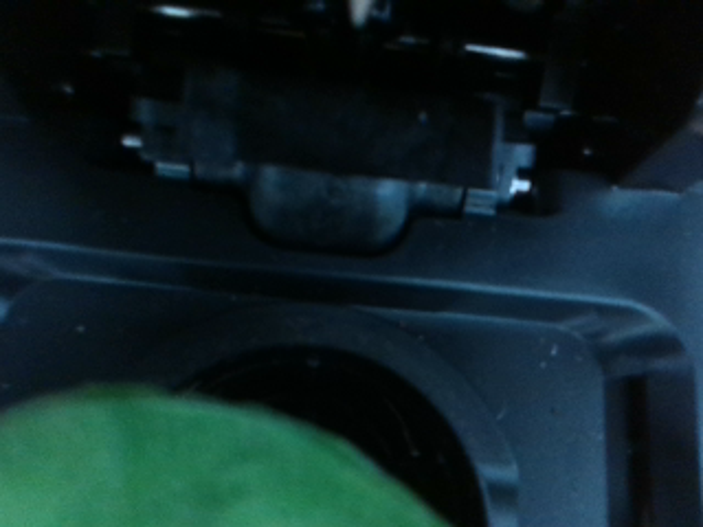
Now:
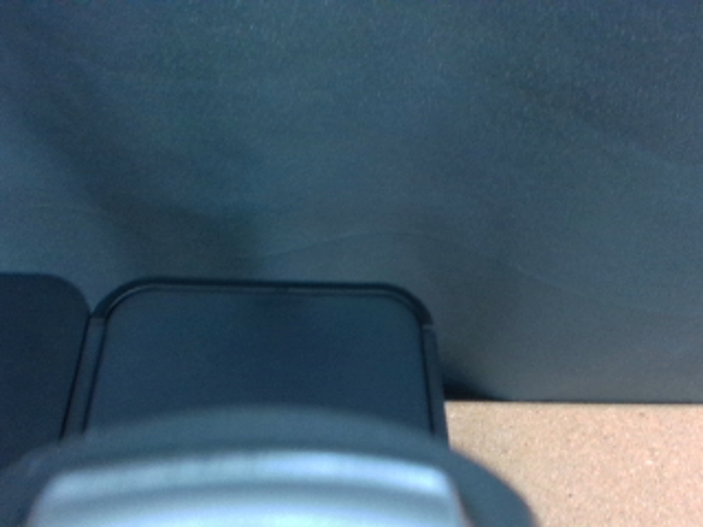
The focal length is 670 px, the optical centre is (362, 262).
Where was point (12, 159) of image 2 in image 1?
out of view
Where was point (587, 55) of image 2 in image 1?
out of view
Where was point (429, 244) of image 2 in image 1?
out of view
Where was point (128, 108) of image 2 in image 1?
out of view
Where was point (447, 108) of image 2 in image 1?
out of view
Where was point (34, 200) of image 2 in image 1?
out of view
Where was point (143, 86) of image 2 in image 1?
out of view
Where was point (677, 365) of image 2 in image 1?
out of view
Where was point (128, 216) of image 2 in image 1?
out of view
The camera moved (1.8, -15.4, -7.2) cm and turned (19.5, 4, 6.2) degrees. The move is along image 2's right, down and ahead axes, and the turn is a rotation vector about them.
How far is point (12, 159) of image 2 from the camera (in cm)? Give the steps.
Same point in image 1: out of view, so can't triangulate
Depth by eye ≈ 36.0 cm
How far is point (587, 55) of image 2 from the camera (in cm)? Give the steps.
Same point in image 1: out of view, so can't triangulate
Depth by eye ≈ 27.8 cm
